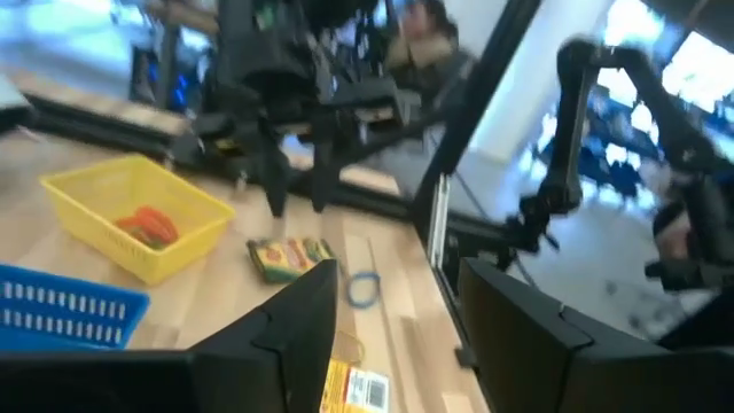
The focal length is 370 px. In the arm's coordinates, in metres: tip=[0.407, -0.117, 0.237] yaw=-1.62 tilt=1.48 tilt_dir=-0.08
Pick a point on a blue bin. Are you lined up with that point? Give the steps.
Blue bin: at (64, 313)
Going straight down, the gripper lands: below the picture
Error right in the picture ≈ -0.188 m
Error up in the picture ≈ 0.133 m
Picture right, in the arm's axes = (cos(yaw), sin(yaw)) = (cos(-1.62), sin(-1.62)) = (-0.049, -0.999)
Picture up, in the arm's axes = (-sin(yaw), cos(yaw)) = (0.999, -0.049)
Move = error right × picture right + error up × picture up = -0.188 × (-0.049, -0.999) + 0.133 × (0.999, -0.049) = (0.142, 0.181) m
New position = tip + move = (0.407, -0.117) + (0.142, 0.181) = (0.549, 0.064) m
Length of the move = √(0.142² + 0.181²) = 0.230 m
Lined up (within 0.02 m)? 0.230 ≥ 0.02, so no
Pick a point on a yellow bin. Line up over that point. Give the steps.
Yellow bin: at (98, 193)
Going straight down, the gripper lands: below the picture
Error right in the picture ≈ -0.266 m
Error up in the picture ≈ 0.290 m
Picture right, in the arm's axes = (cos(yaw), sin(yaw)) = (cos(-1.62), sin(-1.62)) = (-0.049, -0.999)
Picture up, in the arm's axes = (-sin(yaw), cos(yaw)) = (0.999, -0.049)
Move = error right × picture right + error up × picture up = -0.266 × (-0.049, -0.999) + 0.290 × (0.999, -0.049) = (0.303, 0.252) m
New position = tip + move = (0.407, -0.117) + (0.303, 0.252) = (0.710, 0.135) m
Length of the move = √(0.303² + 0.252²) = 0.394 m
Lined up to begin with (within 0.02 m)? 0.394 ≥ 0.02, so no
